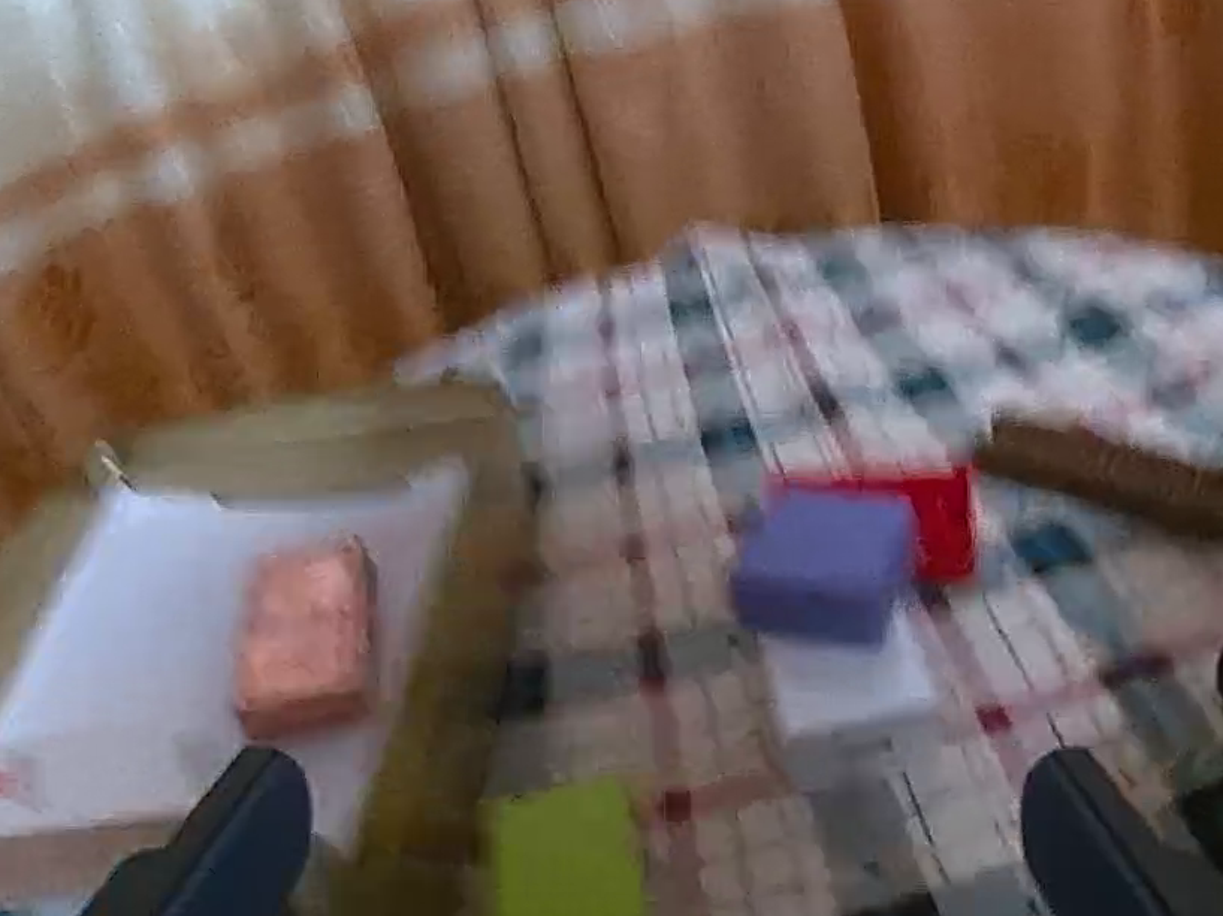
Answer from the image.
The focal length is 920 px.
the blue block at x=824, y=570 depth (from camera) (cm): 21.5
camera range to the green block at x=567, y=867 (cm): 17.4
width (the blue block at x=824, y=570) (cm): 4.2
